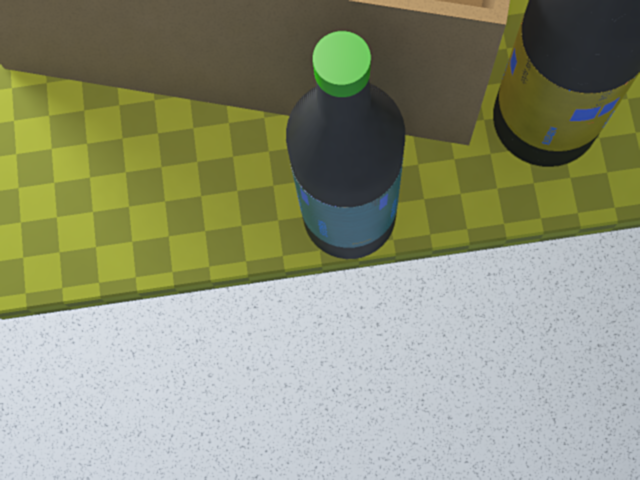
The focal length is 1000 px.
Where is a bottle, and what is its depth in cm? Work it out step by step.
Pixel: (346, 152)
Endpoints: (286, 145), (404, 145)
Apparent size = 404 − 286 = 118 px
Actual size ≈ 7.4 cm
Depth = focal length × actual size ÷ apparent size = 1000 × 7.4 ÷ 118 = 62.7 cm
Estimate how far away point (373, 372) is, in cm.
171.4
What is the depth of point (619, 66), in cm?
62.6
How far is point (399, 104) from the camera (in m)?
0.77
